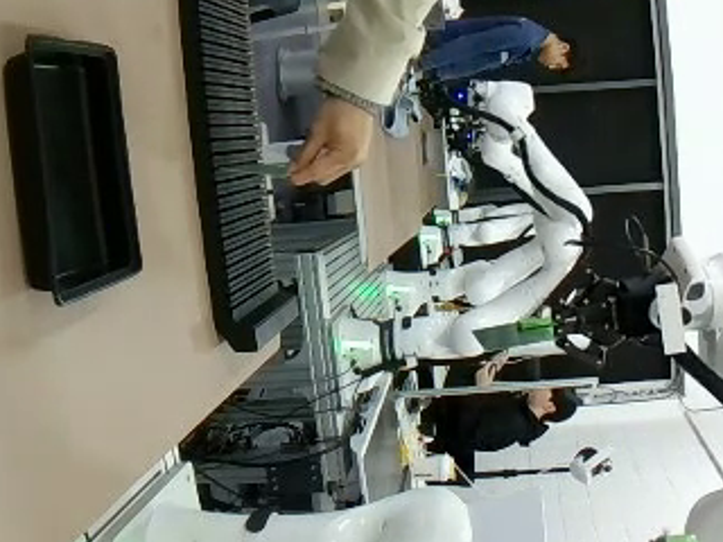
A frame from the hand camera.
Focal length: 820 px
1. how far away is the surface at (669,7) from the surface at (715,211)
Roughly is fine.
Just about 136 cm.
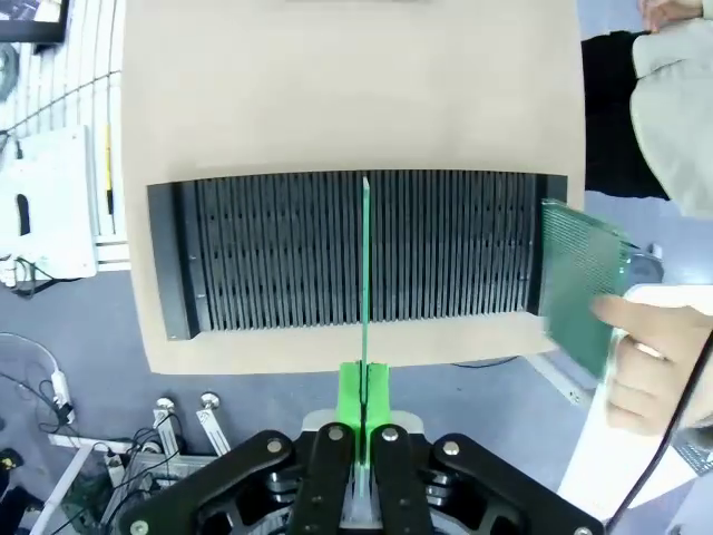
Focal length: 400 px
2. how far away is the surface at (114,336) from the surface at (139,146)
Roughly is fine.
Just about 124 cm.
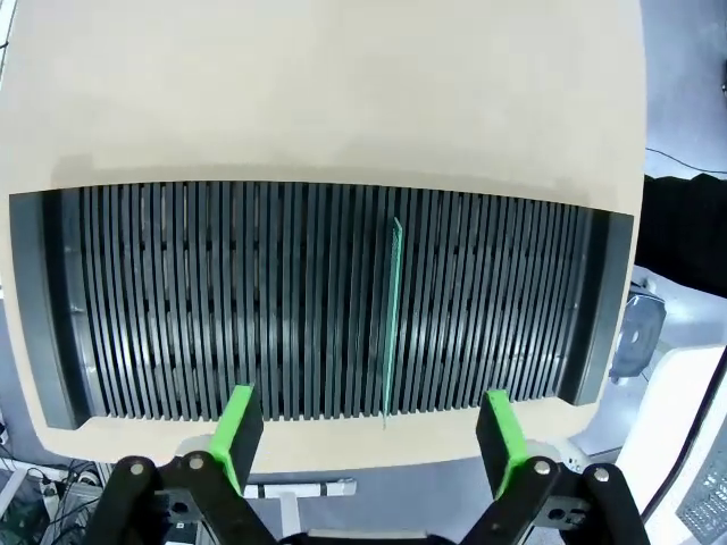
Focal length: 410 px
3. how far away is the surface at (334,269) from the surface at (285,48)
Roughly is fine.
Just about 17 cm.
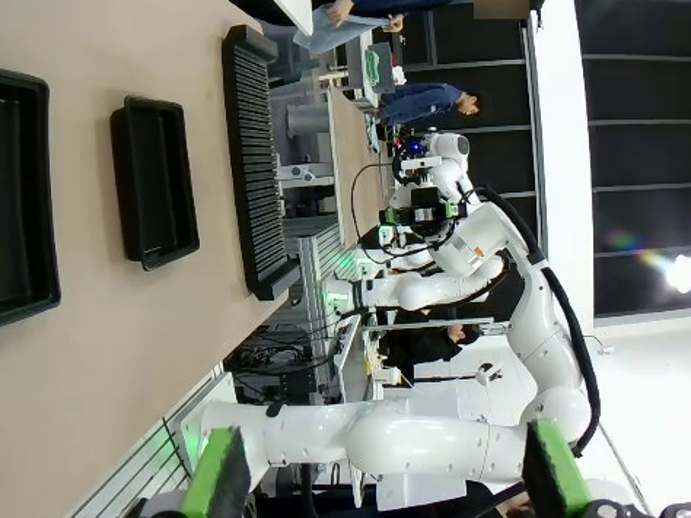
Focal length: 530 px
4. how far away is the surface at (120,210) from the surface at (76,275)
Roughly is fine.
Just about 11 cm.
